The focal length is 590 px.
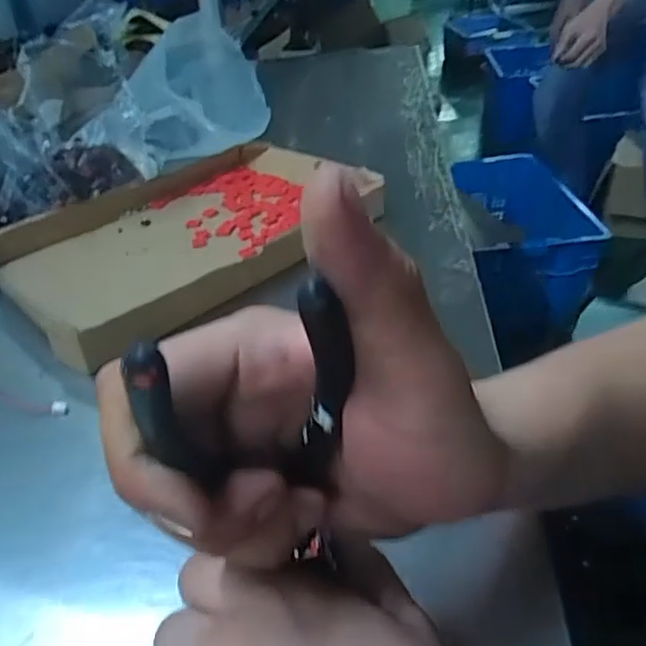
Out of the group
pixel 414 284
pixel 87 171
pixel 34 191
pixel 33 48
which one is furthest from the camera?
pixel 33 48

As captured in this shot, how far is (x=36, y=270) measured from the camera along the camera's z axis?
19.60 inches

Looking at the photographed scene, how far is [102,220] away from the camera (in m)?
0.59

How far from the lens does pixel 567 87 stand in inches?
87.71

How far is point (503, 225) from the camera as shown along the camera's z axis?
2158 mm

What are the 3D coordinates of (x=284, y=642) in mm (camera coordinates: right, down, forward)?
(-12, 92, 166)

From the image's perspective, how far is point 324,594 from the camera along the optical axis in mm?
186

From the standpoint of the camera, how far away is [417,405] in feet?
0.46

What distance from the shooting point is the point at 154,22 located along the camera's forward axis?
128.1 cm

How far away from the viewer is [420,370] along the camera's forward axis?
0.448 ft

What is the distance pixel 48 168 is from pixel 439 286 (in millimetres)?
401

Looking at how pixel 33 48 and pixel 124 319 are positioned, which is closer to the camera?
pixel 124 319

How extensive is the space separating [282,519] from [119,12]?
1323mm

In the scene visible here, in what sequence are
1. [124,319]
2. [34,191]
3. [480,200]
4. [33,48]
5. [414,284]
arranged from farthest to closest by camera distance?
[480,200]
[33,48]
[34,191]
[124,319]
[414,284]

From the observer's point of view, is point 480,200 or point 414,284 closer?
point 414,284

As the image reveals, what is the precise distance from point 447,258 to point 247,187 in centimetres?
25.5

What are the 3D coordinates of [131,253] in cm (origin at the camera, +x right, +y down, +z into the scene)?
(-17.7, -6.2, 53.5)

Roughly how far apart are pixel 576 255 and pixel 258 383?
155.9 centimetres

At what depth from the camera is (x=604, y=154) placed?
2449mm

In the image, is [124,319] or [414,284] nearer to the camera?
[414,284]

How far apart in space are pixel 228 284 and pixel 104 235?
0.639 feet

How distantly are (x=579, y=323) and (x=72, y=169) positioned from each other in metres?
1.47

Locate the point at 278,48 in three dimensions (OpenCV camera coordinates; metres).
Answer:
(-0.155, -0.915, 2.026)
